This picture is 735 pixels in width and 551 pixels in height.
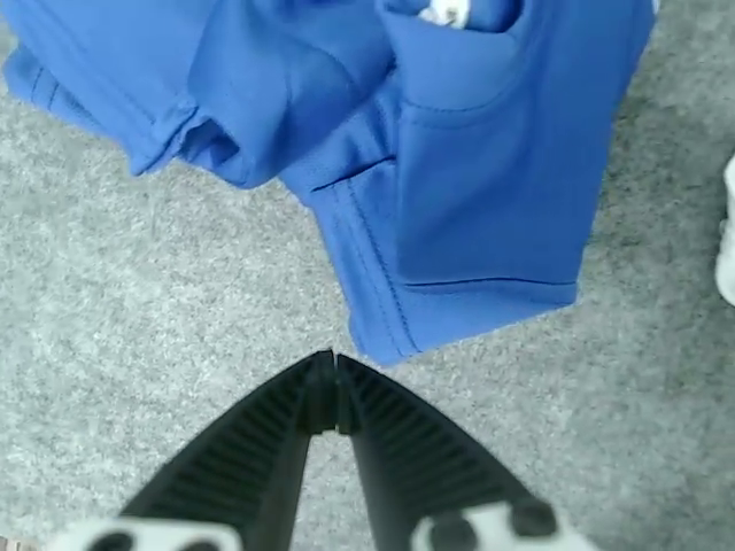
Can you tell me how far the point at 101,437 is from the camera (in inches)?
9.54

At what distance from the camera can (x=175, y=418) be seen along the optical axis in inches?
9.35

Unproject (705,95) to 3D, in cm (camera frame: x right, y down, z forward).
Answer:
(12.5, -6.6, 19.0)

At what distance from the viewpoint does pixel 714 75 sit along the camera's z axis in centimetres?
18.8

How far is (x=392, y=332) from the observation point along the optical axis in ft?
0.636

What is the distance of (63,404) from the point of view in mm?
239

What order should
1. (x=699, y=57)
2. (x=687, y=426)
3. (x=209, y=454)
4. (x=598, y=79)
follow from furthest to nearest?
(x=687, y=426) > (x=699, y=57) > (x=598, y=79) > (x=209, y=454)

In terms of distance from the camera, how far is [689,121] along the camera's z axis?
0.631ft

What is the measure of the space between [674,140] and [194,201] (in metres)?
0.188

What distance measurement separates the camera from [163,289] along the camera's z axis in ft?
0.731

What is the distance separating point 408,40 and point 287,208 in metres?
0.097

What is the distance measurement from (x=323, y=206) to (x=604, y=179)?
109 mm

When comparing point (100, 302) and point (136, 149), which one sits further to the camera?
point (100, 302)

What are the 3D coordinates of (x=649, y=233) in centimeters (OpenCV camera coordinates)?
(11.1, -1.7, 20.4)

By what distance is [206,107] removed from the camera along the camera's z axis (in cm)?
13.6

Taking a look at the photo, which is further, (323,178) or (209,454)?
(323,178)

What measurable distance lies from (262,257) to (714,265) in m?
0.181
